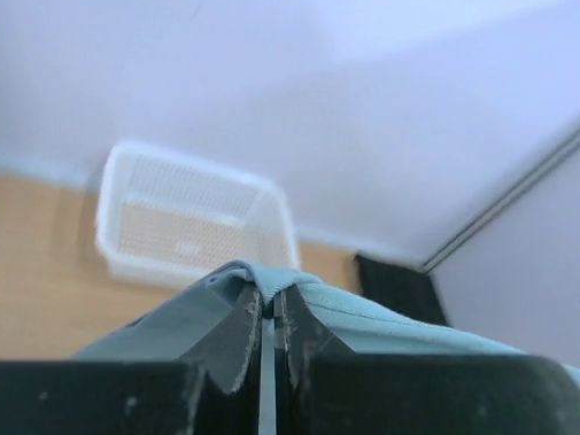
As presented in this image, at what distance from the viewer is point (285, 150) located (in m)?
0.888

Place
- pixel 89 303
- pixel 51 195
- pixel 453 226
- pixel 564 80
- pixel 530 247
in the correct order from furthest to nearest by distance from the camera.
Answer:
pixel 453 226 → pixel 530 247 → pixel 564 80 → pixel 51 195 → pixel 89 303

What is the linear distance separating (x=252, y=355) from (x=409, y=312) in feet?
3.162

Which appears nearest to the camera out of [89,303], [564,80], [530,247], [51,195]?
[89,303]

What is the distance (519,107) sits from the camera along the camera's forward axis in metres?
0.895

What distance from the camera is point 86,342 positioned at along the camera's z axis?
64.4 centimetres

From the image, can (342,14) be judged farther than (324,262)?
No

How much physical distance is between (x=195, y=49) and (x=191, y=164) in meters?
0.223

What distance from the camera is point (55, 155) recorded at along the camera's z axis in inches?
31.81

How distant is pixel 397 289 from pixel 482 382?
3.368ft

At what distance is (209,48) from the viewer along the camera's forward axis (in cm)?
71.3

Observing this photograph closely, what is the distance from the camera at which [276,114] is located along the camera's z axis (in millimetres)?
821

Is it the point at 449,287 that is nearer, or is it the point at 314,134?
the point at 314,134

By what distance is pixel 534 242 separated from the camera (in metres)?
1.010

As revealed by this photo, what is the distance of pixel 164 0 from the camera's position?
0.650m

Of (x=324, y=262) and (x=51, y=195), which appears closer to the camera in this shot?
(x=51, y=195)

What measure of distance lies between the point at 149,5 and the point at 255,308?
2.169ft

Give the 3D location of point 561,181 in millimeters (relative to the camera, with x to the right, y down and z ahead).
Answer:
(592, -77, 988)

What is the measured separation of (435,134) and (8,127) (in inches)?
31.06

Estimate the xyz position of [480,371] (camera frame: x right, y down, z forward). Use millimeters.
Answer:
(14, 12, 34)

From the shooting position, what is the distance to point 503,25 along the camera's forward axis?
0.760 metres

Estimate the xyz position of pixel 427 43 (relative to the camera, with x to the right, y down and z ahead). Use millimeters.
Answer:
(231, -293, 764)

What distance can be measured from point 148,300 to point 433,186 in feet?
2.184
